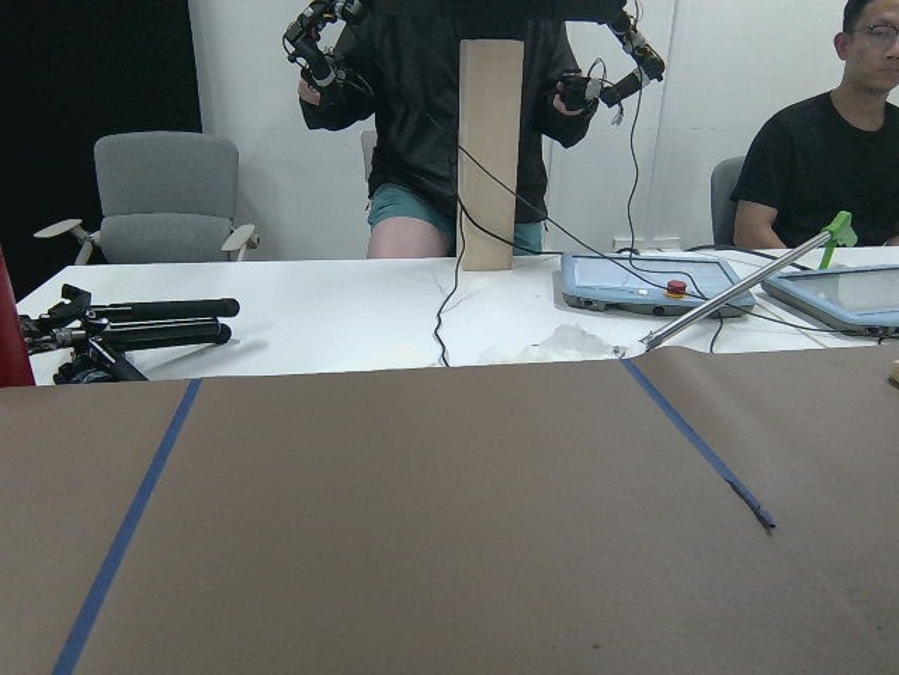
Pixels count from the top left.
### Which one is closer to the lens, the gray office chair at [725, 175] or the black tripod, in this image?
the black tripod

